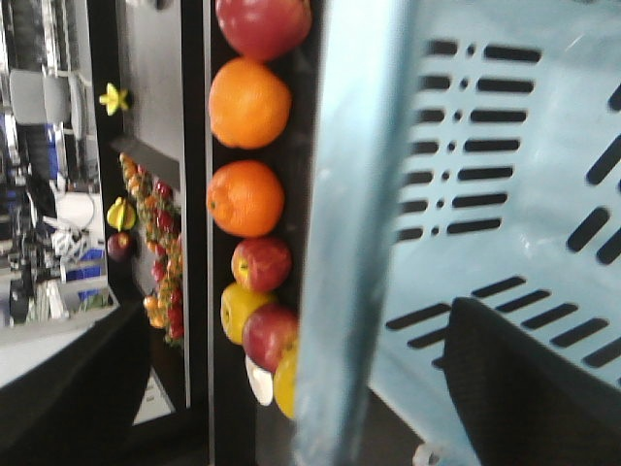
What's the remaining forward stroke to the dark apple near (270, 329)?
(a) 51.3 centimeters
(b) 34.9 centimeters
(c) 23.7 centimeters
Answer: b
Along the gripper's pointing direction, how far is the fingertip plane from the basket near (507, 222)?
(a) 11.7 centimeters
(b) 17.6 centimeters
Answer: b
How far in front of the end effector tip, along its axis, is the orange fruit near (248, 97)?
(a) 40.6 centimeters
(b) 10.1 centimeters
(c) 20.3 centimeters
(d) 81.3 centimeters
Answer: a
Identify whether the basket near (507, 222) is left or right of the gripper in the image.
(a) left
(b) right
Answer: b
How far across, left or right, is the dark apple near (270, 329) from the jaws?
(a) right by 2.7 centimeters
(b) left by 2.7 centimeters
Answer: b
